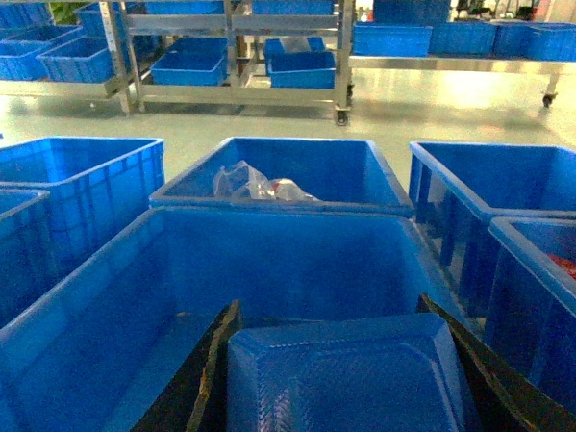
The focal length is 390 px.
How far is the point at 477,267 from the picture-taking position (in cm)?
50.5

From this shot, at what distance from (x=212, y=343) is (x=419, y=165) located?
0.806 m

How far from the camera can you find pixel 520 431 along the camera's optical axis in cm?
5.8

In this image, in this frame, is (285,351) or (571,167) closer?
(285,351)

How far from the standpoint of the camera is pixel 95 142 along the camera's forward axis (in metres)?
0.960

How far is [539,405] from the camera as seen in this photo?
0.204 feet

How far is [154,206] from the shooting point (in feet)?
1.666

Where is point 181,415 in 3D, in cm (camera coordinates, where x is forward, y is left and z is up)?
(6.0, 1.7, -3.1)

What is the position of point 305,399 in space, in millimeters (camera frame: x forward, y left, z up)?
(64, -3, -31)

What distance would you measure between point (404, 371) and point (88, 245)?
0.682m

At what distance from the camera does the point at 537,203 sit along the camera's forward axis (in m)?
0.910

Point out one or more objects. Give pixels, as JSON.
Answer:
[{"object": "large blue bin", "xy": [122, 309]}]

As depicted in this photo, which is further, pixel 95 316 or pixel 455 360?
pixel 95 316

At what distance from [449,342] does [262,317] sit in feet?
1.555

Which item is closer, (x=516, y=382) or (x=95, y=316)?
(x=516, y=382)

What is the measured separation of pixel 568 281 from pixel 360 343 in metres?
0.330

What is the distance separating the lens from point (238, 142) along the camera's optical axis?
0.926 meters

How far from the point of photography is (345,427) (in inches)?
2.40
